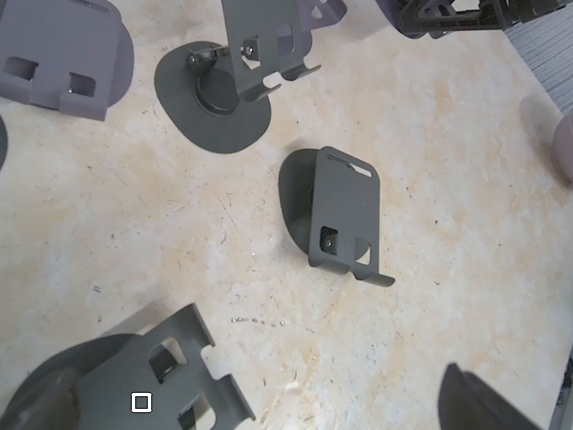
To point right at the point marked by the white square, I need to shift 4.7 centimetres left and 7.0 centimetres down.
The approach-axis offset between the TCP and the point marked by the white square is 4.1 centimetres.
